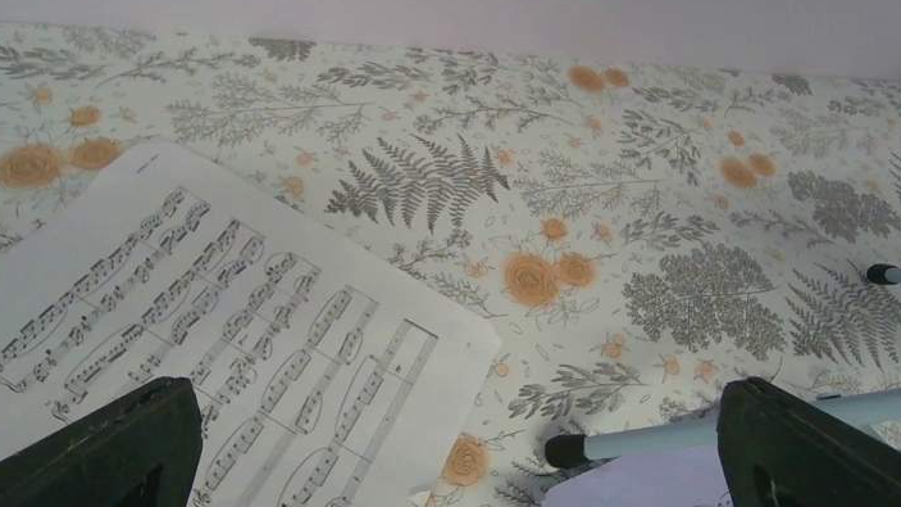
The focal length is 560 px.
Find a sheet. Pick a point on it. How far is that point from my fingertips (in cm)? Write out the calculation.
Where the fingertips would meet: at (460, 408), depth ≈ 9.5 cm
Sheet: at (177, 280), depth ≈ 35.7 cm
Ahead = object depth - fingertip depth = 35.7 - 9.5 = 26.2 cm
Right of the fingertips ≈ -17.8 cm
Down from the fingertips ≈ 1.3 cm
Straight-line distance = √(ahead² + right² + down²) = √(26.2² + (-17.8)² + 1.3²) = 31.7 cm
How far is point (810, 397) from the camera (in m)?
0.421
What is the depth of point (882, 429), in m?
0.420
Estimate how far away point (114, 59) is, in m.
0.452
